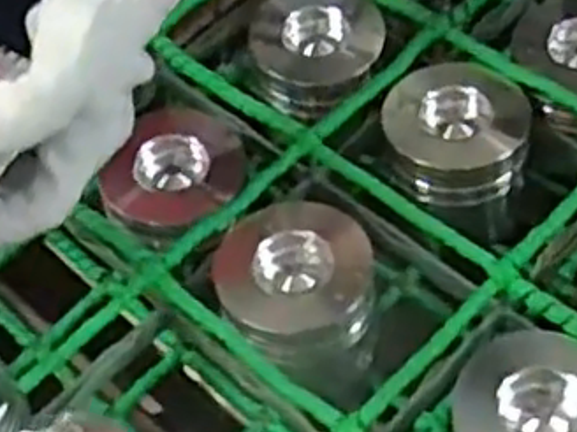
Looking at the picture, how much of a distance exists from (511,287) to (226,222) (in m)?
0.177

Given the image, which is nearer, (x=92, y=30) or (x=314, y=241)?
(x=92, y=30)

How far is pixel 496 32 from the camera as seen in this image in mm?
792

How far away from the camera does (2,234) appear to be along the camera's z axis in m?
0.556

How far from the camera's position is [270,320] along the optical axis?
63.2cm

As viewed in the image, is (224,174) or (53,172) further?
(224,174)

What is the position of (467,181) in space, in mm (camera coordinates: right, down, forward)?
(116, -22, 699)

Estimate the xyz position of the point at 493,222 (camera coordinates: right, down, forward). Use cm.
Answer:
(13.9, 0.4, 72.7)

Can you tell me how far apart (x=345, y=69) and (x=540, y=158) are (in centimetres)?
15.8

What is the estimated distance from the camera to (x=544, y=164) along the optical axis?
30.57 inches

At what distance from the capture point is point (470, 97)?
27.16 inches

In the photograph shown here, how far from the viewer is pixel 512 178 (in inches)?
27.17

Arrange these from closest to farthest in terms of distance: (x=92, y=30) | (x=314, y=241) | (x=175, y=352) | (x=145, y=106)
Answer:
(x=92, y=30) → (x=314, y=241) → (x=175, y=352) → (x=145, y=106)

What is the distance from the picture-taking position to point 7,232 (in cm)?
55.5

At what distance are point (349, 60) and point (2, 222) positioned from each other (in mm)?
291

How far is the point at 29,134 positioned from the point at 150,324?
206 mm

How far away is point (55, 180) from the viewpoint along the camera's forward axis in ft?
1.760

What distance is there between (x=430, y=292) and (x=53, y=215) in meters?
0.278

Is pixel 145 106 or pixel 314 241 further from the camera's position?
pixel 145 106

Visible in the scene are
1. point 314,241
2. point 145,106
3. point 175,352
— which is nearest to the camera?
point 314,241

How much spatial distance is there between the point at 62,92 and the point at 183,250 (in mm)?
179

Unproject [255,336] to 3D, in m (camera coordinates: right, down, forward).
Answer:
(-0.019, 0.072, 0.649)

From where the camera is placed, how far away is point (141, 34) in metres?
0.532
